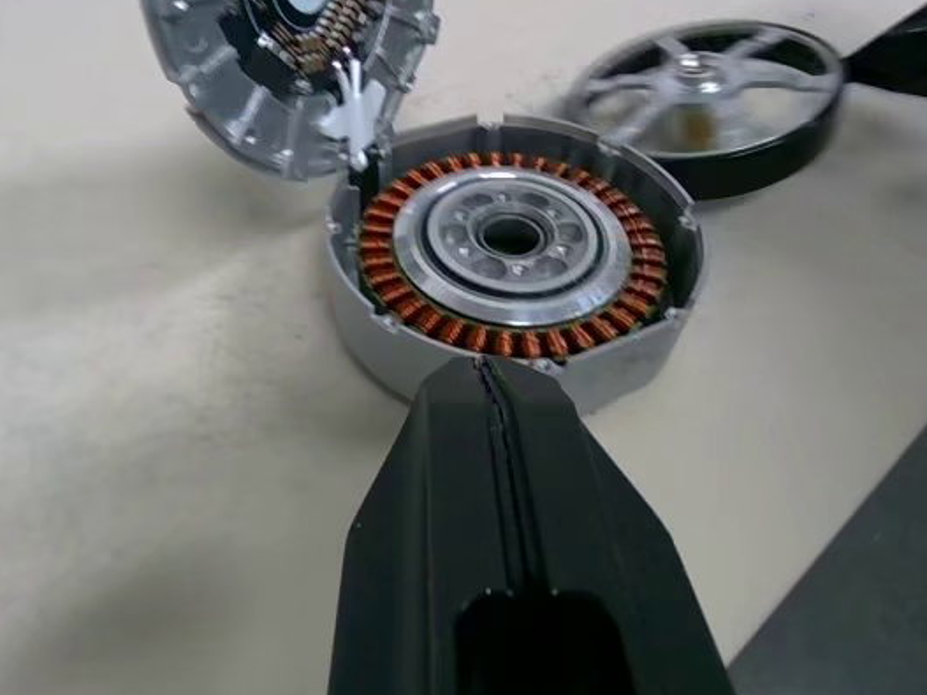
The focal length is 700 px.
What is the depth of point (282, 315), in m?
0.185
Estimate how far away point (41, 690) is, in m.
0.122
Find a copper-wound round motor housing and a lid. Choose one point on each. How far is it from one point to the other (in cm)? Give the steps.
Copper-wound round motor housing: pixel (523, 240), depth ≈ 17.8 cm
Lid: pixel (292, 23), depth ≈ 16.0 cm
Offset across the image ≈ 7.4 cm
Depth offset = 17.8 - 16.0 = 1.8 cm
Straight-line distance = √(offset across the image² + depth offset²) = √(7.4² + 1.8²) = 7.6 cm
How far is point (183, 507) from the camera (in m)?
0.147
